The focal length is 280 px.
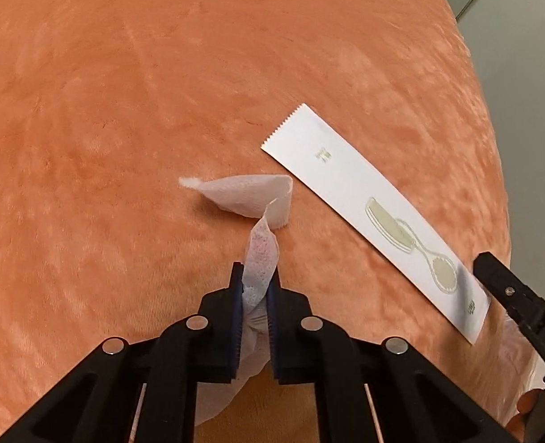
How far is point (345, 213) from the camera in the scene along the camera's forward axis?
0.148 meters

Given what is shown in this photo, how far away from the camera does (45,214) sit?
0.101 metres

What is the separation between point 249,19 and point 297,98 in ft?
0.255

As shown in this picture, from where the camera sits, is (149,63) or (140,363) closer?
(140,363)

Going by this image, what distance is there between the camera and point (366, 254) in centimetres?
14.8

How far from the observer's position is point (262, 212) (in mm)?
131

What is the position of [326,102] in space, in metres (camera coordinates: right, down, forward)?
(0.035, -0.075, 0.162)

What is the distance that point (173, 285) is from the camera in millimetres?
116

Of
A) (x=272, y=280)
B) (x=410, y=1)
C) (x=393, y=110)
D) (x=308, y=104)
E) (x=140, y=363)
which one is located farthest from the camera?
(x=410, y=1)

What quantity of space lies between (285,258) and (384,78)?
16.3 cm

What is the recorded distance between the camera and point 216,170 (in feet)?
0.434

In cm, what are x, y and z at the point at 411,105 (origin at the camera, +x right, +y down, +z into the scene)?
(11.4, -9.1, 18.9)

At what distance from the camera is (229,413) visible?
0.110 metres

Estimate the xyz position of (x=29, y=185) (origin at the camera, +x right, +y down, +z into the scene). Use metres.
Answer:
(-0.124, -0.016, 0.100)

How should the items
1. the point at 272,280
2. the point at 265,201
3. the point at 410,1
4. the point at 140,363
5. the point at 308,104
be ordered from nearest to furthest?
the point at 140,363 < the point at 272,280 < the point at 265,201 < the point at 308,104 < the point at 410,1

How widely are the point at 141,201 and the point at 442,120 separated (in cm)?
24.2

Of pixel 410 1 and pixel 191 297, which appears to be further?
pixel 410 1

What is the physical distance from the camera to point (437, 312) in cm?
15.7

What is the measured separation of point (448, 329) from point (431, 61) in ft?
0.845

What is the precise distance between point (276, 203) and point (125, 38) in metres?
0.145

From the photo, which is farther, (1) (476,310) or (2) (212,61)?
(1) (476,310)

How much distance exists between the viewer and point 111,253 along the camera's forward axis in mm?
110

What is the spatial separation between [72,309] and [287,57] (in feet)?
0.637
